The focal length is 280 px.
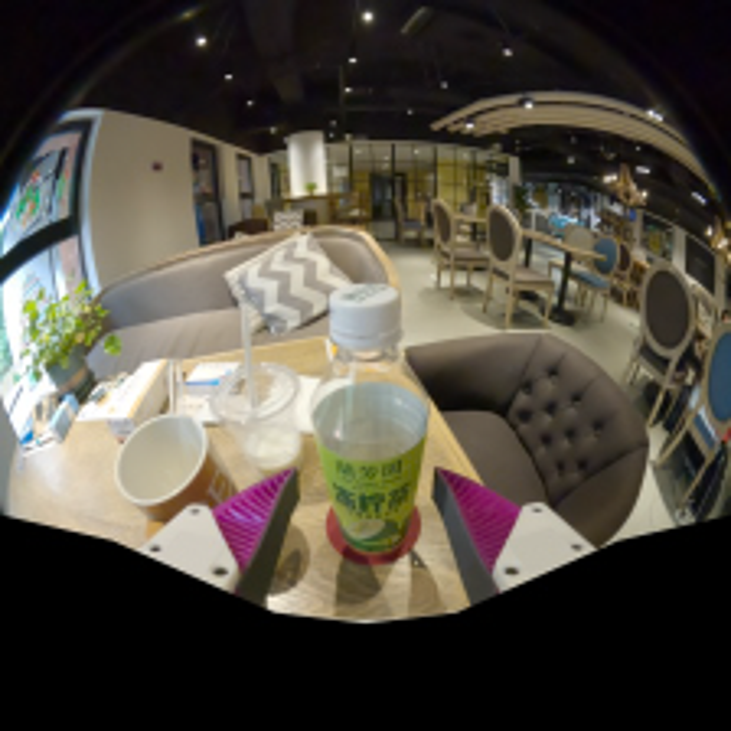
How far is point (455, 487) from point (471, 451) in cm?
56.5

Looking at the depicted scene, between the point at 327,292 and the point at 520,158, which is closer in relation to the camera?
the point at 327,292

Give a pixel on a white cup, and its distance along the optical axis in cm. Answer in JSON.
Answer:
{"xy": [158, 458], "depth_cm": 17.8}

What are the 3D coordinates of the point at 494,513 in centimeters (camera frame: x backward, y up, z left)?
(-9.3, -5.9, -5.0)

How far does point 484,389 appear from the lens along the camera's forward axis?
2.311 feet

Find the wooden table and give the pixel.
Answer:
(99, 491)

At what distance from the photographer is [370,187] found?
16.789 feet

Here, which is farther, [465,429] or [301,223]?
[301,223]

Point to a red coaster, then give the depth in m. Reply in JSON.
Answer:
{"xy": [367, 559], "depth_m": 0.208}

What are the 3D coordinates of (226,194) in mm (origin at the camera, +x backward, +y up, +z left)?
(-3539, 2716, 2248)

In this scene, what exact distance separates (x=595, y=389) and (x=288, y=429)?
2.011ft

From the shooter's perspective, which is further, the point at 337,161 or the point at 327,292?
the point at 337,161

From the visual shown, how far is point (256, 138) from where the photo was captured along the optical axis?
3837 mm

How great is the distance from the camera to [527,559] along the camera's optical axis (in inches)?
2.37

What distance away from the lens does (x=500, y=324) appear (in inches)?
87.59

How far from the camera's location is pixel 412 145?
4608 mm

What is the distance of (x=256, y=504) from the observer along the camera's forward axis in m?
0.103

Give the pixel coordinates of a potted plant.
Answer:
[63,331]

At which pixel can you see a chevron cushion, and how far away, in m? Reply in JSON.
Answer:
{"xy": [301, 282], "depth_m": 1.103}

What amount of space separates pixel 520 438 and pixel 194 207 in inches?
150.55

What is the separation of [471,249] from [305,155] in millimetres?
3387

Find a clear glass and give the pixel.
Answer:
[256,406]

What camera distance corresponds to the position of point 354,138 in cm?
429.3
